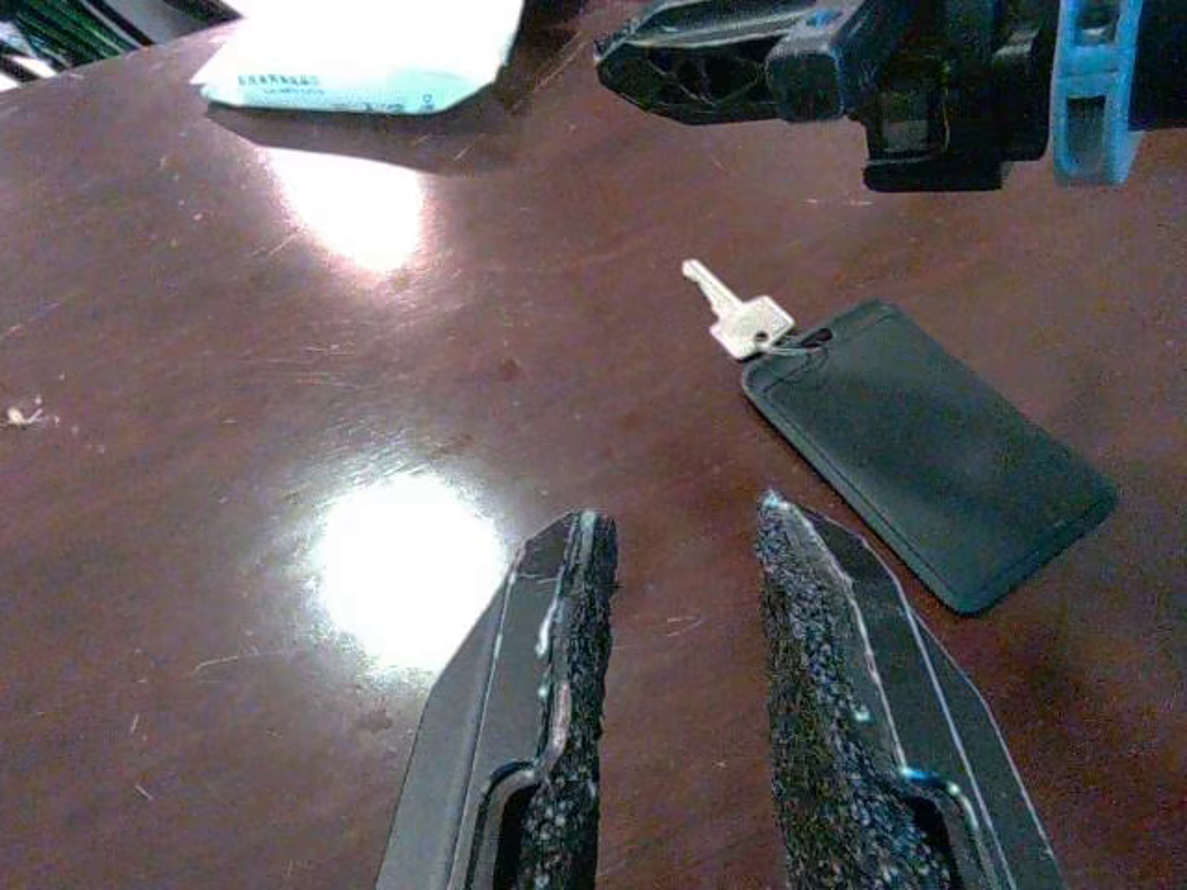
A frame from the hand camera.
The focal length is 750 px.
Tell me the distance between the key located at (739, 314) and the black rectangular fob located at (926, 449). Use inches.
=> About 3.2 in.
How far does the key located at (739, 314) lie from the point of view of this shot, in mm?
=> About 272 mm.
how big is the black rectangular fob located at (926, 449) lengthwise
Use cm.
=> About 10.4 cm.
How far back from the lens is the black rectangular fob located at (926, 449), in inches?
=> About 9.1 in.
